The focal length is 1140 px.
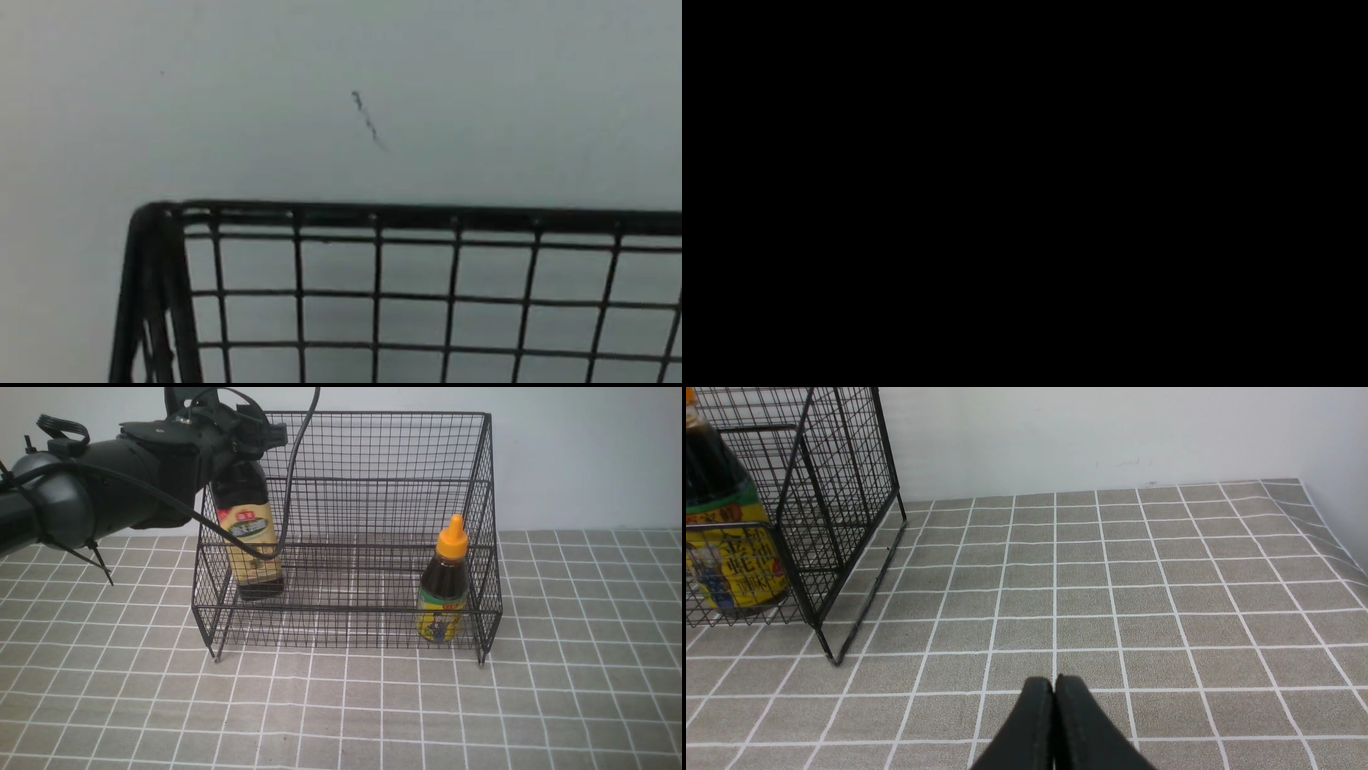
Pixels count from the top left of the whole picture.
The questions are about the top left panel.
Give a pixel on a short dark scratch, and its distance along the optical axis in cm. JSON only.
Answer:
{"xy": [367, 115], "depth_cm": 23.7}

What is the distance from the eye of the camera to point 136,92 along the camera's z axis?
23.8 cm

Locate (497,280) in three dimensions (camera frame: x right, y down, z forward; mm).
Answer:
(35, 20, 253)

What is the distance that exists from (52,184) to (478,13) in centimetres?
9.8

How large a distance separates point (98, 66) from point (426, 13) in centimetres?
6.7

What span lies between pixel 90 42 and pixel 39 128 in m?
0.023

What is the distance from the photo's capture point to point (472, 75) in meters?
0.230

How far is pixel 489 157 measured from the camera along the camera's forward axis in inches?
9.42

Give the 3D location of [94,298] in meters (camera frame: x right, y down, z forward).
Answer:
(-0.056, 0.024, 0.265)

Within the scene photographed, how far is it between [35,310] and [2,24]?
0.229 feet

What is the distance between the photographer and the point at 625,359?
0.260 meters

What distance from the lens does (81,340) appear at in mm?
271

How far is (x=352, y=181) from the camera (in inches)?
9.65

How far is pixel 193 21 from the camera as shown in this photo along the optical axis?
22.9 cm

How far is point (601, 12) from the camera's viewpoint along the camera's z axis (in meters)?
0.221
